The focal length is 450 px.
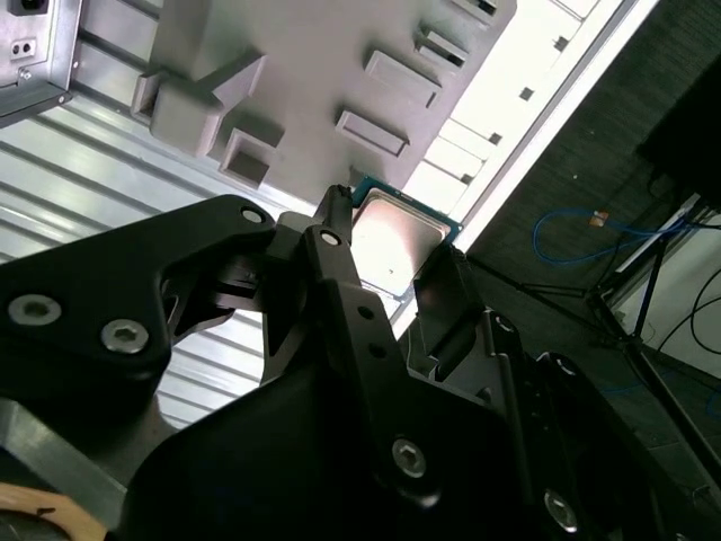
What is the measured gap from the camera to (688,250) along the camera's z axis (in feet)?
3.965

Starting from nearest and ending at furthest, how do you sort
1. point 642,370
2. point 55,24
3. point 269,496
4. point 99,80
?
point 269,496 → point 55,24 → point 99,80 → point 642,370

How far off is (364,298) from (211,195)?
33.7 centimetres

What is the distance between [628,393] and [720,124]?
3.521ft

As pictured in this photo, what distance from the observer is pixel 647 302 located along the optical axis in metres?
1.141

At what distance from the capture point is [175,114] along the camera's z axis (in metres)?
0.211

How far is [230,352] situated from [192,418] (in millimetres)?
135

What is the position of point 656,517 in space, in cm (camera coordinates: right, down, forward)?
(5.5, 4.6, 8.2)

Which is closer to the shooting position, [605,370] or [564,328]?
[564,328]

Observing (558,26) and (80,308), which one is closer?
(80,308)

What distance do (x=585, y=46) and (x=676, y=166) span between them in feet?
3.415

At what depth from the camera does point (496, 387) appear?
0.094 metres

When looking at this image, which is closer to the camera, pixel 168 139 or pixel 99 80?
pixel 168 139

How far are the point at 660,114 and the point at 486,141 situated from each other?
108.3 centimetres

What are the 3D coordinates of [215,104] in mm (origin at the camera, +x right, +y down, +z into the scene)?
(-70, -79, 215)

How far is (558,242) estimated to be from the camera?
1370 mm

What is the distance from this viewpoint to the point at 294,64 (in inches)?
12.84

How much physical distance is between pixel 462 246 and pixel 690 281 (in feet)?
3.956

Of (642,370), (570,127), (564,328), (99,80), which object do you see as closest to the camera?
(99,80)

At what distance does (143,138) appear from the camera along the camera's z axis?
366 millimetres

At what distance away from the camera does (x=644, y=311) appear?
1134 mm

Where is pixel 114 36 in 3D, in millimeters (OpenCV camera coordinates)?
(-181, -171, 325)

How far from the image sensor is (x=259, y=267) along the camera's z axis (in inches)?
4.13
